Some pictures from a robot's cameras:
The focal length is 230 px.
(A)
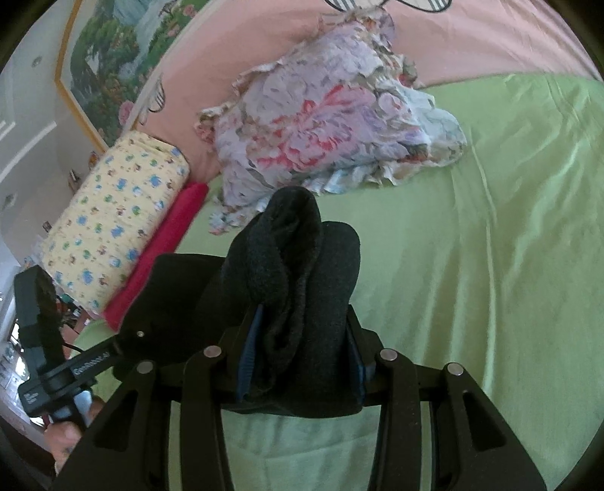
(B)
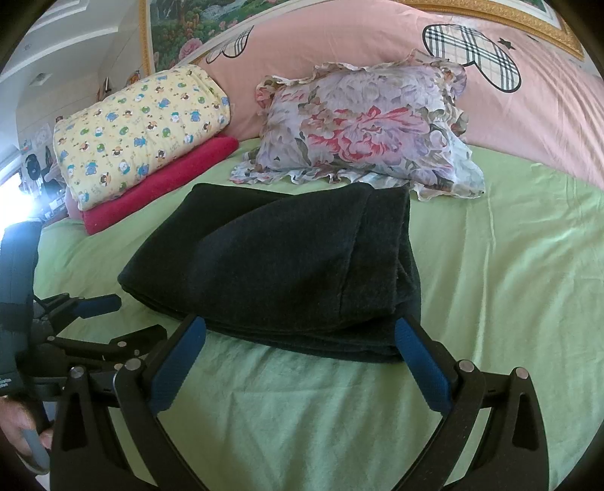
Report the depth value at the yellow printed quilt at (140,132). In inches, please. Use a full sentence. The yellow printed quilt at (140,132) sits 16.5 inches from the camera.
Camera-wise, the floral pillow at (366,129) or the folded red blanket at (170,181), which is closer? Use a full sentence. Comparing the floral pillow at (366,129) with the folded red blanket at (170,181), the nearer to the camera is the floral pillow.
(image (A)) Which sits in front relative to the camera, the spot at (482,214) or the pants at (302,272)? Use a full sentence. Between the spot at (482,214) and the pants at (302,272), the one more in the foreground is the pants at (302,272).
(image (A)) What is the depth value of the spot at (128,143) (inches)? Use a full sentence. The depth at the spot at (128,143) is 20.1 inches.
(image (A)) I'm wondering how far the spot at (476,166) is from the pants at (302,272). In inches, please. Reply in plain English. Straight-line distance, the pants at (302,272) to the spot at (476,166): 8.8 inches.
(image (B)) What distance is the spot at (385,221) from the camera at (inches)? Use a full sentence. Relative to the camera, the spot at (385,221) sits at a depth of 6.2 inches.
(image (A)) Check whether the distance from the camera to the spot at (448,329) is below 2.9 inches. No
